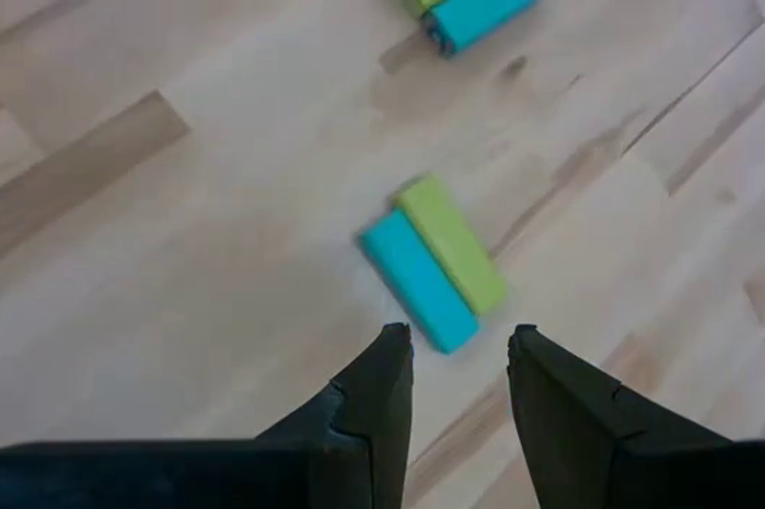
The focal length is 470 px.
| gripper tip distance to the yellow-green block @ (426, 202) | 14 centimetres |
